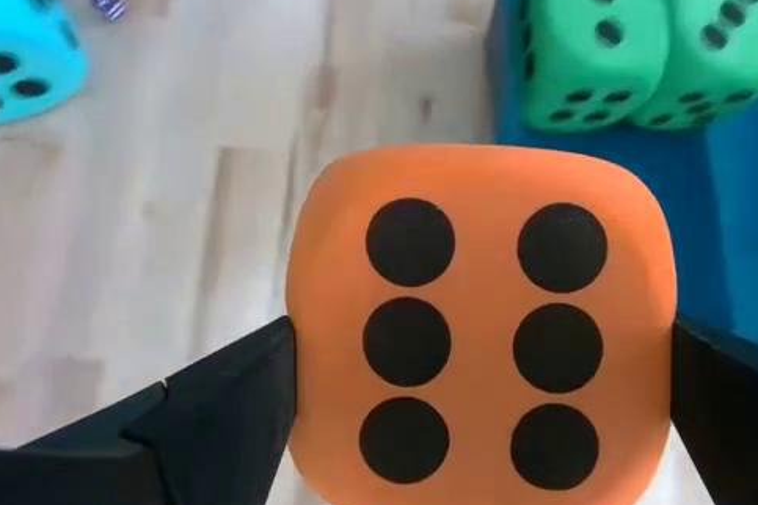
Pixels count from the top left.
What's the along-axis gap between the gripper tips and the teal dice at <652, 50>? 21.5cm.
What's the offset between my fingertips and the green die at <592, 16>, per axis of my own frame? 7.4cm to the right, 8.0cm up, 21.8cm forward.
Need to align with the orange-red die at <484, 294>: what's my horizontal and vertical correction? 0.2cm to the left, 1.4cm up.
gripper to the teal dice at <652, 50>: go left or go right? Right.
